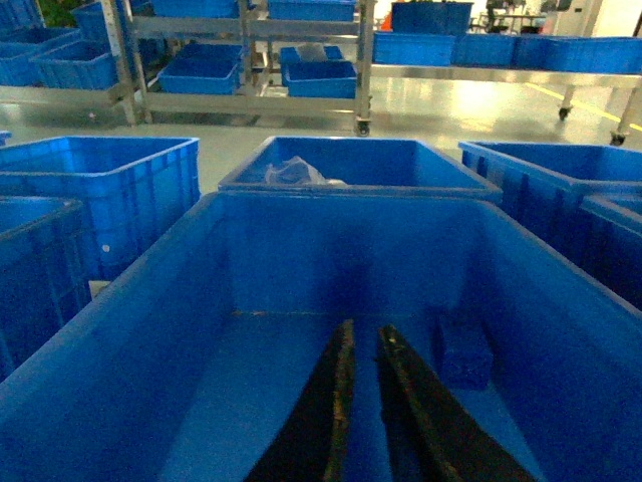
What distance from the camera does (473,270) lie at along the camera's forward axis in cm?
45.7

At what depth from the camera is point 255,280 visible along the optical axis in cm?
50.0

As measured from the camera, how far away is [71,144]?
35.74 inches

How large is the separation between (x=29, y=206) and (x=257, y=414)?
1.065 ft

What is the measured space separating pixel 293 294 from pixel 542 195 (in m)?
0.38

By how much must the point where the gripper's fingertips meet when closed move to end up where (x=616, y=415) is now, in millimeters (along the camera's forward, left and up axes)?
(141, -162, -76)

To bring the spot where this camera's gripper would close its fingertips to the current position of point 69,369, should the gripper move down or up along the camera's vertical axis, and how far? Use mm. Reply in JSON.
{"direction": "down", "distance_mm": 34}

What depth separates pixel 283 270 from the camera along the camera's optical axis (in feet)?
1.63

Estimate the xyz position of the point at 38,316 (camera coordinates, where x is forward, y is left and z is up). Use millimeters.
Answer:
(372, 269, -61)

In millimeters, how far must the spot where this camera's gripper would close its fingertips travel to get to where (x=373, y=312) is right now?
420

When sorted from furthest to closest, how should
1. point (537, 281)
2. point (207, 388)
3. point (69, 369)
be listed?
point (207, 388), point (537, 281), point (69, 369)

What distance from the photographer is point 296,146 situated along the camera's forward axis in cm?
91.6

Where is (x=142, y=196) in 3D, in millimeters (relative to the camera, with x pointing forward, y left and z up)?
(649, 300, 88)

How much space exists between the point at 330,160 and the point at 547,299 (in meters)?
0.68

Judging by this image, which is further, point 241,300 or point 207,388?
point 241,300

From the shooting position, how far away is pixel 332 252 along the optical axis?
19.23 inches

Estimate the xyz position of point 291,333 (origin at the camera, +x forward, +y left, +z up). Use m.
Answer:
(0.479, 0.046, -0.098)

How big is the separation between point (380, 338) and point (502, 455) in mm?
41

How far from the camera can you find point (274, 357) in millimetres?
441

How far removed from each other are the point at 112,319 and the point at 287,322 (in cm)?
27.7

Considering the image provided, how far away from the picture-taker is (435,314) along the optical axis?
1.671ft

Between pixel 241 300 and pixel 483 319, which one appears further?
pixel 241 300

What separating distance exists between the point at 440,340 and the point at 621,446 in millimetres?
184

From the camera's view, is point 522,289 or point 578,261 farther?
point 578,261

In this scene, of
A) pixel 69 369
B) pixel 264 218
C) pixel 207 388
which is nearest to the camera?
pixel 69 369

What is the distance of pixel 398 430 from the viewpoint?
0.277 feet

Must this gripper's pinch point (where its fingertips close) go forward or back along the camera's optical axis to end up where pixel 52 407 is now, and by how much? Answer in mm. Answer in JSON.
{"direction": "forward", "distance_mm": 84}
